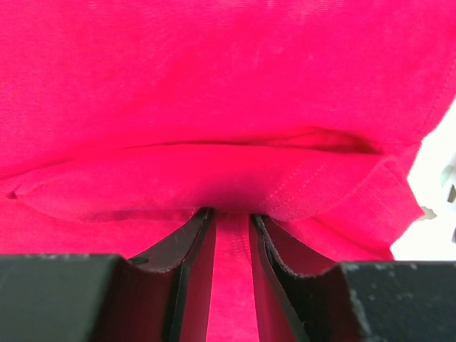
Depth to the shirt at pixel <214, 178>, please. 142 mm.
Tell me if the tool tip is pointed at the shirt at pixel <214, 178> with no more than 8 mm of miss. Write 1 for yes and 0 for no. 0
